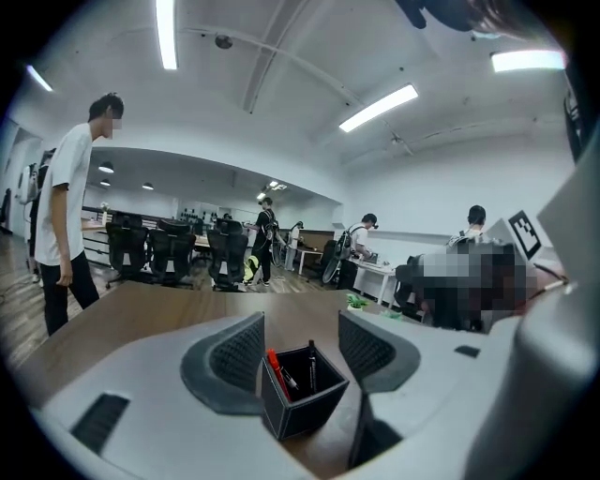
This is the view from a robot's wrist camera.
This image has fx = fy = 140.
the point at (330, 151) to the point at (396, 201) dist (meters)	1.99
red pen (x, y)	(273, 365)
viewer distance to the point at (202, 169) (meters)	3.80
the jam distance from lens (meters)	No jam in view.
